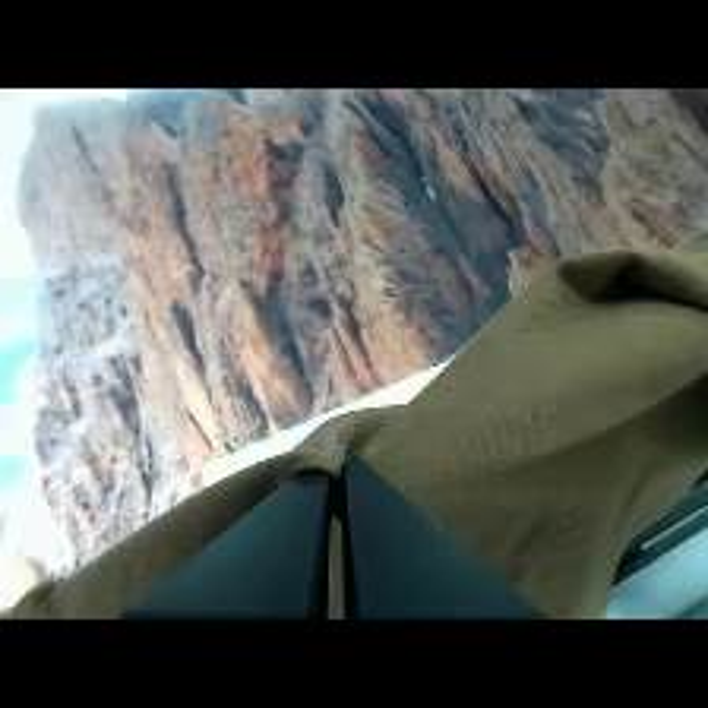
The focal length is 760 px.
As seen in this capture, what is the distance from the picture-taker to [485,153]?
25.31 inches

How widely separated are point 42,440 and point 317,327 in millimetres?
203

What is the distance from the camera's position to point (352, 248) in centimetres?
58.8

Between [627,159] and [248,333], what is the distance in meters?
0.370

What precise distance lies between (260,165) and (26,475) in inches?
11.69

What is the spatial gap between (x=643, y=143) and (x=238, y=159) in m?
0.355

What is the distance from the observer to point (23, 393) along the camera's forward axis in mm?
508

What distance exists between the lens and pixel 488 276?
59.0 cm

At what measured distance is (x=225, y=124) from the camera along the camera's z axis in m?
0.623

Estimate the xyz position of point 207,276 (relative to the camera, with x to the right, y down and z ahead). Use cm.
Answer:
(-9.2, -6.6, 56.2)

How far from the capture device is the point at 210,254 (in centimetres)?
57.1

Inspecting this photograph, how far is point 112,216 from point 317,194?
160 millimetres

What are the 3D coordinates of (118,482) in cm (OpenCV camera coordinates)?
(-13.8, 7.5, 49.1)

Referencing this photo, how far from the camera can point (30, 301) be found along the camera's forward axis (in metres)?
0.537

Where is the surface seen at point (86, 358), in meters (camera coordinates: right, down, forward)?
(-0.168, -0.005, 0.523)

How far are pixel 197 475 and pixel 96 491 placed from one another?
0.065 m

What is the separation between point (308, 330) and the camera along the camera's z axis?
553 millimetres

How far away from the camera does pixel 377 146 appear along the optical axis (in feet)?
2.075
